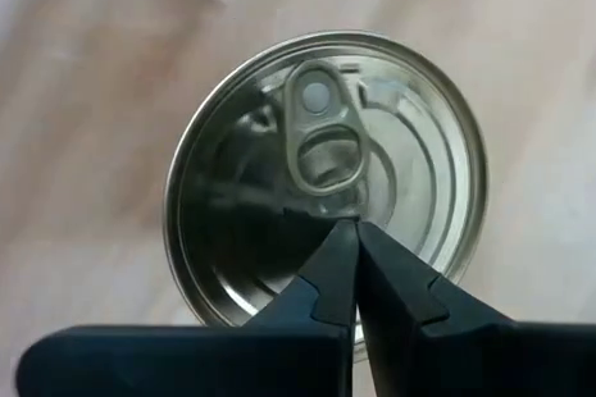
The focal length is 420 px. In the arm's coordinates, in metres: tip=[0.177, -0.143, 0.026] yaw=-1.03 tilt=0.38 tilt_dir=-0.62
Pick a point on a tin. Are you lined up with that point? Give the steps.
Tin: at (323, 194)
Where the gripper would land: (320, 212)
Gap right in the picture ≈ 0.001 m
Gap up in the picture ≈ 0.005 m
Picture right, in the arm's axes = (cos(yaw), sin(yaw)) = (cos(-1.03), sin(-1.03)) = (0.515, -0.857)
Picture up, in the arm's axes = (-sin(yaw), cos(yaw)) = (0.857, 0.515)
Move = gap right × picture right + gap up × picture up = 0.001 × (0.515, -0.857) + 0.005 × (0.857, 0.515) = (0.005, 0.002) m
Target = tip + move = (0.177, -0.143) + (0.005, 0.002) = (0.182, -0.141) m
Distance to move = √(0.005² + 0.002²) = 0.005 m
Lined up (within 0.02 m)? 0.005 < 0.02, so yes
